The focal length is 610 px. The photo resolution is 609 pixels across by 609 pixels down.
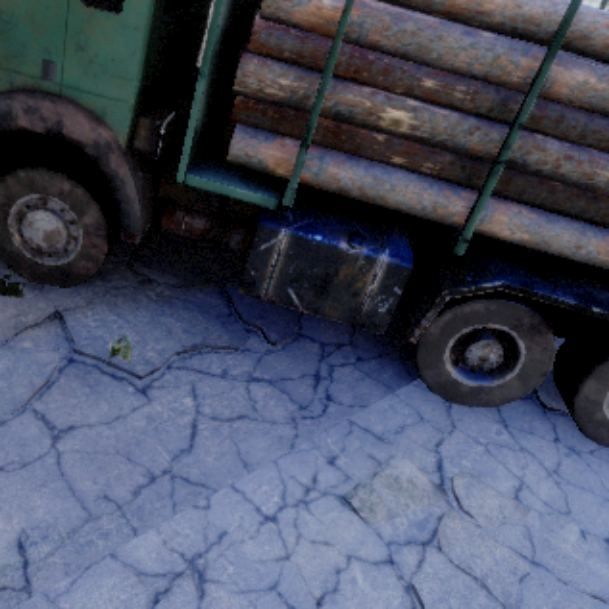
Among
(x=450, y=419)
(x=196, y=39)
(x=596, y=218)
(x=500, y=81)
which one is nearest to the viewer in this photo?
(x=500, y=81)

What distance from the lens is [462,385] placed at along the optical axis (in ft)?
20.7

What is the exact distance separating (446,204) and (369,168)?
68 cm

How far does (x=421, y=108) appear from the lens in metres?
4.73

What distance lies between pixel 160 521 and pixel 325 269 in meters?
2.45

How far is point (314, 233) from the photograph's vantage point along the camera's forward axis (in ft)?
17.4

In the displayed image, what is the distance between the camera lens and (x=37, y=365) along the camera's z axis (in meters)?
4.90

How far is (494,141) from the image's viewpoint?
480cm

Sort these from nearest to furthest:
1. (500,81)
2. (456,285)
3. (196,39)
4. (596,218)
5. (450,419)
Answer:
(500,81) → (596,218) → (456,285) → (450,419) → (196,39)

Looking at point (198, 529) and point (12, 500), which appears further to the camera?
point (198, 529)

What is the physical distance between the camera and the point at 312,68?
4.71m

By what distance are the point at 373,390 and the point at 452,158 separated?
2364 millimetres

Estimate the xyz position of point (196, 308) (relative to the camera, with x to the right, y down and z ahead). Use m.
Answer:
(-1.15, 0.03, 6.38)

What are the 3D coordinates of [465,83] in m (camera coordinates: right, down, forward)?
(1.21, -1.70, 4.74)

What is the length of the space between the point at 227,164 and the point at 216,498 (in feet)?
9.17

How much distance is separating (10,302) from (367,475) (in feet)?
11.5

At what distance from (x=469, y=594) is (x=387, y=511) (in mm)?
744

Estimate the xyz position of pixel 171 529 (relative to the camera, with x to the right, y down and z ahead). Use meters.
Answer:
(-0.91, 1.49, 4.19)

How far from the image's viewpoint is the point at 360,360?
655 cm

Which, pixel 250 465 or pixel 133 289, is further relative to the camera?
pixel 133 289

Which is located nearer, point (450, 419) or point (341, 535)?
point (341, 535)

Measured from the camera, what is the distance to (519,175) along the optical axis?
515 centimetres

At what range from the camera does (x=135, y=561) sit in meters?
3.92
